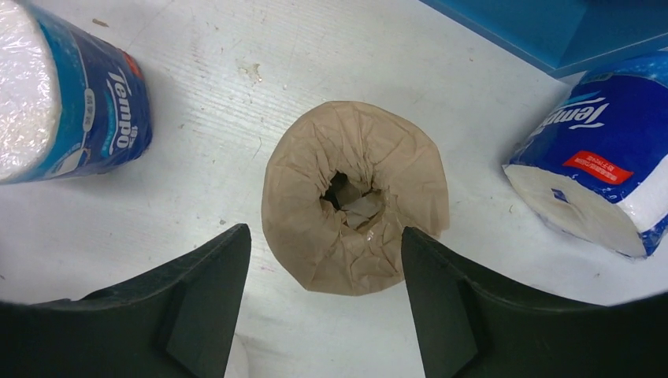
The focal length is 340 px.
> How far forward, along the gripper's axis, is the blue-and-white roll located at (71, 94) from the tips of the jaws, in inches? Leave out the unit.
2.8
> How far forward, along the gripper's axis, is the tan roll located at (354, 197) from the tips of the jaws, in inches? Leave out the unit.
1.8
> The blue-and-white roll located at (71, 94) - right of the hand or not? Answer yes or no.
no
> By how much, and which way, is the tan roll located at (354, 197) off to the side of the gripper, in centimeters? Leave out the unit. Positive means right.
1.7
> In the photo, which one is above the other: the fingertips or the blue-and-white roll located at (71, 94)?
the blue-and-white roll located at (71, 94)
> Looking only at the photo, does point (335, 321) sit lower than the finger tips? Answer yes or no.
yes
